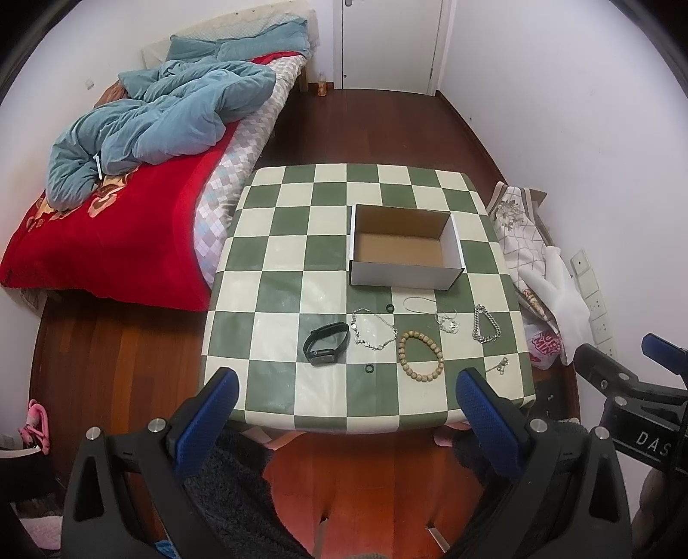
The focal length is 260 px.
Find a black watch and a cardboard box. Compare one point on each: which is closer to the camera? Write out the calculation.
Black watch: at (318, 356), depth ≈ 36.4 cm
Cardboard box: at (397, 247), depth ≈ 48.6 cm
Comparison: 36.4 < 48.6
Closer: black watch
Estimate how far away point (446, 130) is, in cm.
157.0
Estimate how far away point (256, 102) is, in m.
0.634
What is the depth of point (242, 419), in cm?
34.1
